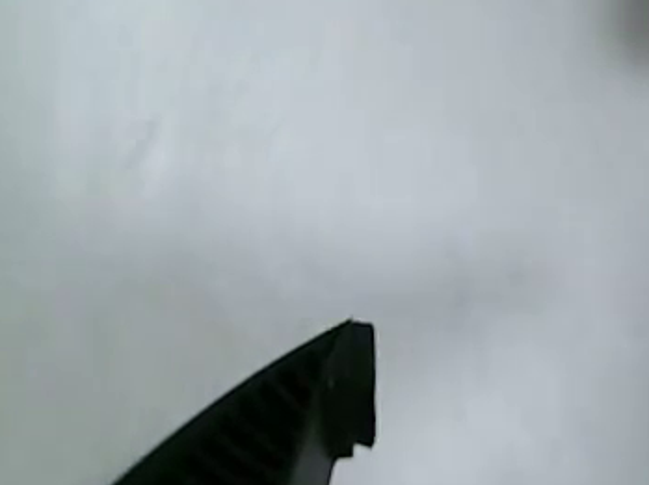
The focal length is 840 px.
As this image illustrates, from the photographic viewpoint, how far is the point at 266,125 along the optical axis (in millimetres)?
189

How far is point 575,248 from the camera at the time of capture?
0.175 meters

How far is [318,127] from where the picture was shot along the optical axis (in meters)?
0.188

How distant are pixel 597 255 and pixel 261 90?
83mm

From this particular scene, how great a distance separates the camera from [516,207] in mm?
179

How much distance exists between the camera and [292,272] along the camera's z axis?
0.179 m

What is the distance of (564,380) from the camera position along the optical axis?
0.549ft

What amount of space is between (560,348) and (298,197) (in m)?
0.064

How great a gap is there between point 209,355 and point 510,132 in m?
0.081

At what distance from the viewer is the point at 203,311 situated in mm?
178

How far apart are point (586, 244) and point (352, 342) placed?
73mm

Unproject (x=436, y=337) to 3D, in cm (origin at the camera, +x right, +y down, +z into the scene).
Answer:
(2.3, 2.0, 17.2)

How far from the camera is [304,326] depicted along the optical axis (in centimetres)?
17.5

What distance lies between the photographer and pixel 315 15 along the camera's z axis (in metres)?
0.196

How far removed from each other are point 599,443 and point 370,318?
2.06 inches

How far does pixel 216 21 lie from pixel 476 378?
101 millimetres

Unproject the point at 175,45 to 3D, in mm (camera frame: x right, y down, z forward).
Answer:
(-34, -45, 197)

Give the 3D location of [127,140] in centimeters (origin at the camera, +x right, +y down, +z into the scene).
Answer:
(-4.3, -2.3, 19.1)
